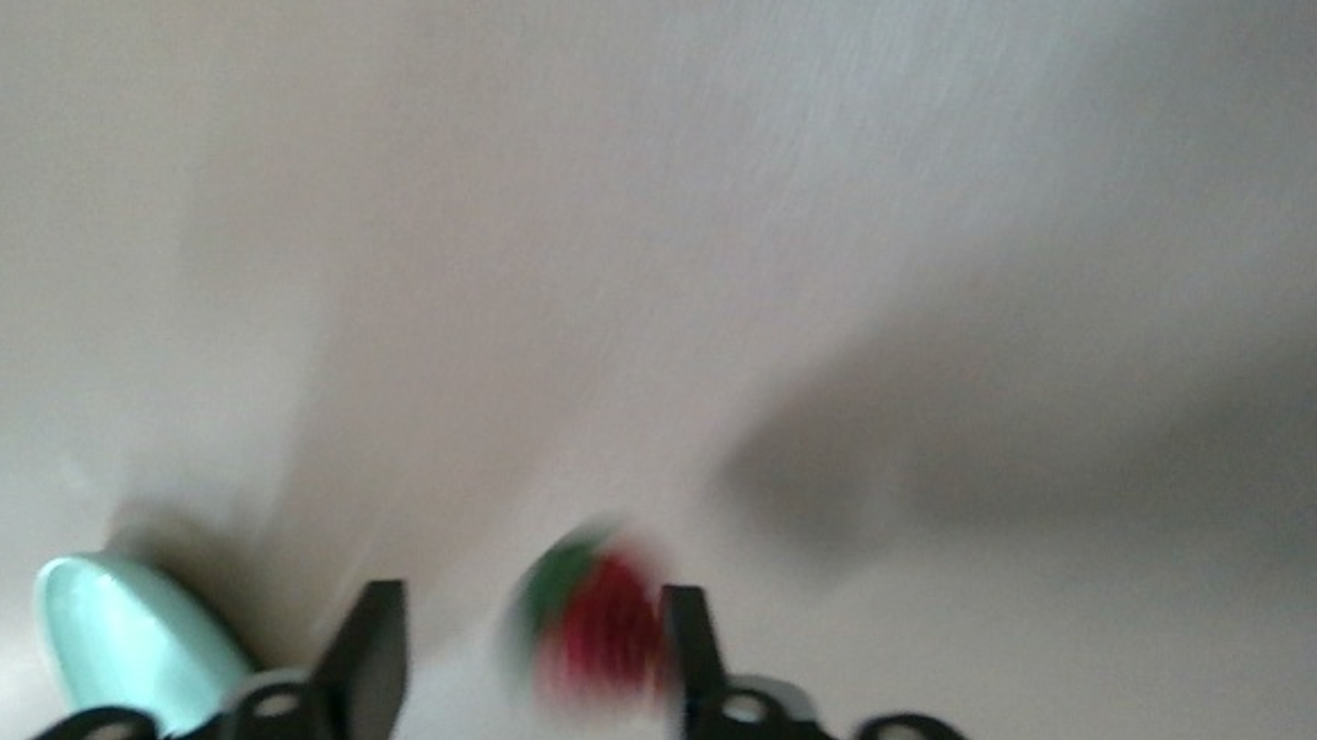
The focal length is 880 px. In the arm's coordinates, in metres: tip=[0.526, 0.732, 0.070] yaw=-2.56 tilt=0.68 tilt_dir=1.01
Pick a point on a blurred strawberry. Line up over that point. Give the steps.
Blurred strawberry: pixel (598, 620)
Going straight down, the gripper lands at: (543, 627)
Offset right in the picture ≈ 0.011 m
Offset up in the picture ≈ 0.005 m
Picture right, in the arm's axes = (cos(yaw), sin(yaw)) = (cos(-2.56), sin(-2.56)) = (-0.836, -0.549)
Picture up, in the arm's axes = (-sin(yaw), cos(yaw)) = (0.549, -0.836)
Move = offset right × picture right + offset up × picture up = 0.011 × (-0.836, -0.549) + 0.005 × (0.549, -0.836) = (-0.006, -0.010) m
Goal = tip + move = (0.526, 0.732) + (-0.006, -0.010) = (0.520, 0.722) m
Length of the move = √((-0.006)² + (-0.010)²) = 0.012 m
Lined up before moving (within 0.02 m)? 0.012 < 0.02, so yes
